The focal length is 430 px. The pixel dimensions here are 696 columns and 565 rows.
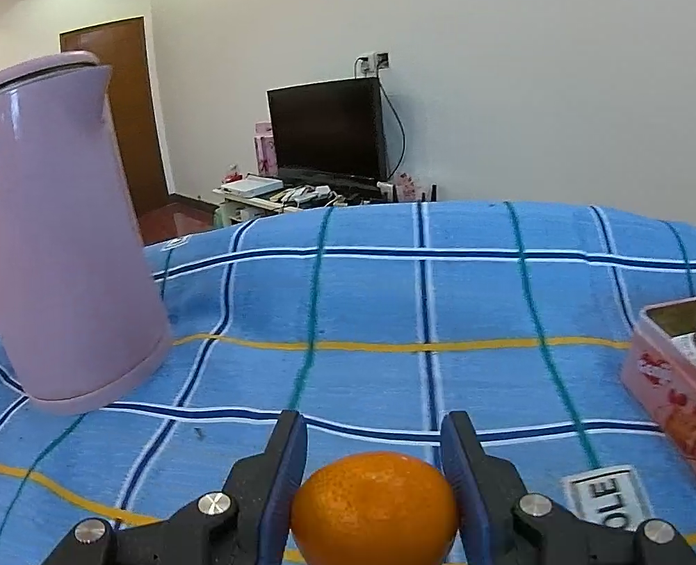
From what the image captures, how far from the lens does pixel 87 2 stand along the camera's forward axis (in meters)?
3.000

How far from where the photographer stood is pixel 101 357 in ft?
0.820

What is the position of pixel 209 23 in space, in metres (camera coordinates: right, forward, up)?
(-1.049, 2.663, 1.946)

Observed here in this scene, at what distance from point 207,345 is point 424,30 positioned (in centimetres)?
161.1

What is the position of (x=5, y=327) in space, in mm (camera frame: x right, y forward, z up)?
(-234, 222, -25)

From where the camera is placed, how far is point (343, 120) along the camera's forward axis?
5.883 feet

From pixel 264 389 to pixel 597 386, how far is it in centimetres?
20.4

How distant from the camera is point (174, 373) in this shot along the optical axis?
0.913ft

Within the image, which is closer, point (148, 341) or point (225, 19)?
point (148, 341)

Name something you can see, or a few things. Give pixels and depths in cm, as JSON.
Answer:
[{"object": "tall lilac kettle", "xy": [45, 258], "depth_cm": 21.4}, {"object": "cloth-covered table", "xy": [436, 285], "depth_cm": 30.6}, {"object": "orange tangerine", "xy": [373, 519], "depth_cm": 7.8}]

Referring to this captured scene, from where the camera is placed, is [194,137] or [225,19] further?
[194,137]

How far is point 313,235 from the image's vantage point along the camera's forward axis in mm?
350

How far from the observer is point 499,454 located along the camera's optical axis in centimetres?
19.0

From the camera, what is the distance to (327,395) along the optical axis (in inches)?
9.62

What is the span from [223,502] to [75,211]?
0.224 metres

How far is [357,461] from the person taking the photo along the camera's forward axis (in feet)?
0.302

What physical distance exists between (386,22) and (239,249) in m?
1.653

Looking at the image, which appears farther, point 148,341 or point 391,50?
point 391,50
